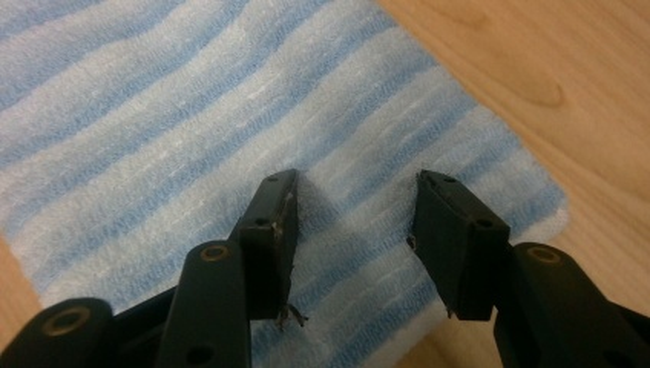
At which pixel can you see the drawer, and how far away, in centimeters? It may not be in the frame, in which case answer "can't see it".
can't see it
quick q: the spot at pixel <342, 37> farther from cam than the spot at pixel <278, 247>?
Yes
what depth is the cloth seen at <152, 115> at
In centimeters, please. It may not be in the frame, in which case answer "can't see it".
10.4 cm
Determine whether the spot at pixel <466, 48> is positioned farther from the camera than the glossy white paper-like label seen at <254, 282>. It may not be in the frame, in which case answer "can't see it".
can't see it
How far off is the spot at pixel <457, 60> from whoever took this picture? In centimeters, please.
12.8 cm
